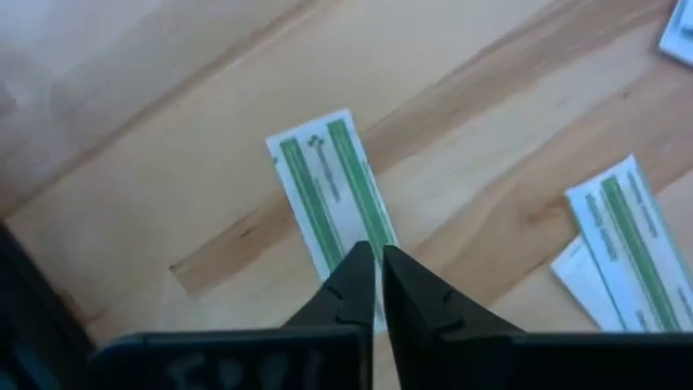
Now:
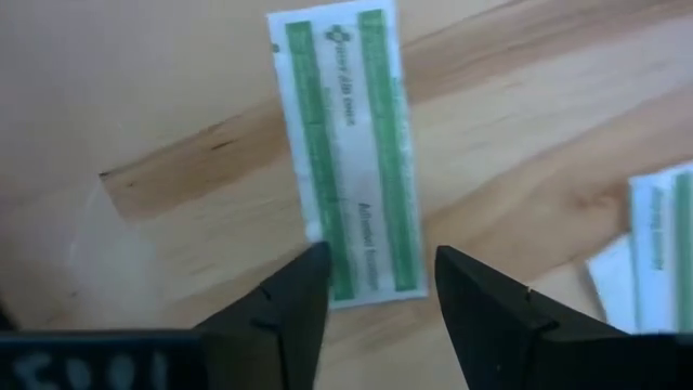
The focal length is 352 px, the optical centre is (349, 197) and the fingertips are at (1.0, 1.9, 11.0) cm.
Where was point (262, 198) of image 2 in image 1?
[285, 266]
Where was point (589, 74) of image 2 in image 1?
[508, 120]
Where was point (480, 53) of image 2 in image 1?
[419, 127]
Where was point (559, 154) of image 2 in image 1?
[501, 184]
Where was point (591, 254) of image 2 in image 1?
[555, 256]
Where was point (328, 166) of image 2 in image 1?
[329, 234]
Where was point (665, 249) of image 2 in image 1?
[614, 241]
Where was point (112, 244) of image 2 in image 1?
[184, 316]
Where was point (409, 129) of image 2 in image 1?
[380, 194]
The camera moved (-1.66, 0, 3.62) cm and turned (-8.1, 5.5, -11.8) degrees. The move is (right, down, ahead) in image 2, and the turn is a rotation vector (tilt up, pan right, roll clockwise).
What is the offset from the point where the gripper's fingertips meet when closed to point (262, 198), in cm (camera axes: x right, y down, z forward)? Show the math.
Match in image 1: (285, 266)
Lens distortion: small
With the camera's turn undone = (285, 266) rotated by (8.1, -5.5, 11.8) degrees = (243, 199)
Parallax in x = 243 - 262 = -19 px
Pixels from centre = 243 - 349 = -106 px
Depth = (focal length * move right - pixels from centre * move ahead) / parallax = (352 * (-1.66) - (-106) * 3.62) / (-19) = (-584.32 - (-383.72)) / (-19) = -200.6 / (-19) = 10.6 cm
Right of the camera = (x - centre x) * depth / focal length = (262 - 349) * 10.6 / 352 = -2.6 cm
Down from the camera = (y - centre y) * depth / focal length = (198 - 197) * 10.6 / 352 = 0.0 cm
From the fingertips = (right, down, depth) - fingertips = (-2.6, 0.0, 10.6) - (1.0, 1.9, 11.0) = (-3.6, -1.9, -0.4) cm
Would the fingertips close on that exact spot? no
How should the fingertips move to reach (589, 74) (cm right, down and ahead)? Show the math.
Match in image 1: (508, 120)
Lens distortion: small
With the camera's turn undone = (508, 120) rotated by (8.1, -5.5, 11.8) degrees = (491, 102)
Parallax in x = 491 - 589 = -98 px
Pixels from centre = 491 - 349 = 142 px
Depth = (focal length * move right - pixels from centre * move ahead) / parallax = (352 * (-1.66) - 142 * 3.62) / (-98) = (-584.32 - 514.04) / (-98) = -1098.36 / (-98) = 11.2 cm
Right of the camera = (x - centre x) * depth / focal length = (589 - 349) * 11.2 / 352 = 7.6 cm
Down from the camera = (y - centre y) * depth / focal length = (74 - 197) * 11.2 / 352 = -3.9 cm
From the fingertips = (right, down, depth) - fingertips = (7.6, -3.9, 11.2) - (1.0, 1.9, 11.0) = (6.6, -5.8, 0.2) cm
Would the fingertips close on that exact spot? no
